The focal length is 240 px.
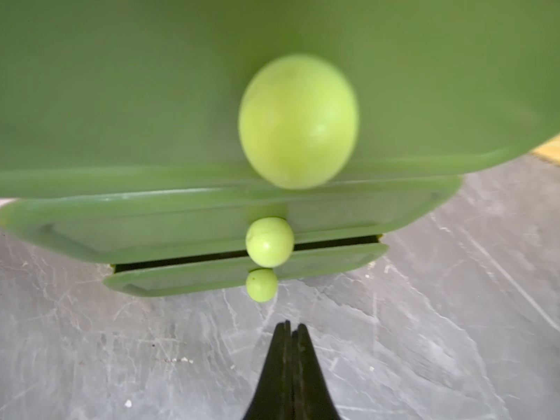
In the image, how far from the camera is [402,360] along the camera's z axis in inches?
8.16

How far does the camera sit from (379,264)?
0.241 metres

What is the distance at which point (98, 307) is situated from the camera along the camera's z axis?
198mm

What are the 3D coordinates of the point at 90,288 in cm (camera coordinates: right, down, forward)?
(-15.9, 6.1, 20.3)

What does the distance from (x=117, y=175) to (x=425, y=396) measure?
26.5cm

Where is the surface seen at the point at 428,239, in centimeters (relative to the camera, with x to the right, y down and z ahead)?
(16.6, 3.1, 25.8)

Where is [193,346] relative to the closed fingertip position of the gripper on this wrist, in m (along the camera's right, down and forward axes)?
(-0.073, 0.055, 0.097)

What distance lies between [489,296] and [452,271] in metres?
0.042

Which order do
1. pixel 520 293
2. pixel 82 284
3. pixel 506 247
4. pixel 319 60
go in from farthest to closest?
pixel 506 247, pixel 520 293, pixel 82 284, pixel 319 60

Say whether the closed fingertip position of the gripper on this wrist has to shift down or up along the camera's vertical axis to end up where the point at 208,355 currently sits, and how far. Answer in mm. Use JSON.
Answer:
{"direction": "down", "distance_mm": 61}

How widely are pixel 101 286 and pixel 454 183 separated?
0.855ft

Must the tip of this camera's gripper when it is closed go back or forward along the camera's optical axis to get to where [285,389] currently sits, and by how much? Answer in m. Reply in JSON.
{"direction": "back", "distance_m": 0.032}

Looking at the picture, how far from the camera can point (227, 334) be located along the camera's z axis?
200mm

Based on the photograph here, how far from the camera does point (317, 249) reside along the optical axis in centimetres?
15.5

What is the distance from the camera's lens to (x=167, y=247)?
122mm

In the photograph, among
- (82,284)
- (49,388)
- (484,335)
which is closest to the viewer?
(49,388)

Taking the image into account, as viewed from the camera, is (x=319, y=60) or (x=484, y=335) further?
(x=484, y=335)

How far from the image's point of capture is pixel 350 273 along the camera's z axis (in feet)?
0.764

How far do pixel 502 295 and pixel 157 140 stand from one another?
339 millimetres

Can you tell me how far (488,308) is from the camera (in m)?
0.235

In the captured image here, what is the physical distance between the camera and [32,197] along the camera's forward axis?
64 millimetres

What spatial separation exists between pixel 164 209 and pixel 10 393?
210mm

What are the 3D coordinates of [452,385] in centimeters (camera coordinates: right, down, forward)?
(15.0, 14.3, 20.4)

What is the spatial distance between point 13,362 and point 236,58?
0.865ft

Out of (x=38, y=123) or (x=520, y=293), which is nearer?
(x=38, y=123)

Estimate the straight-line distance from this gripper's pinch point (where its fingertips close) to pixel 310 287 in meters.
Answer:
0.131

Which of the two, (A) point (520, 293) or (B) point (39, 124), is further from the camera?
(A) point (520, 293)
